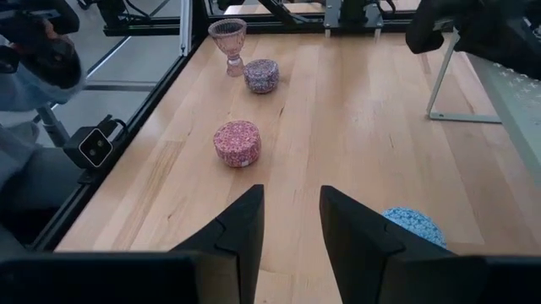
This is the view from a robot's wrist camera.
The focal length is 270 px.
Prompt: The mauve patterned holder near <237, 138> less wide than 0.034 meters? (yes/no)
Response: No

Prompt: I'd like to know which is nearer the camera: the pink fluted goblet holder near <228, 29> or the mauve patterned holder near <237, 138>.
Response: Closer: the mauve patterned holder

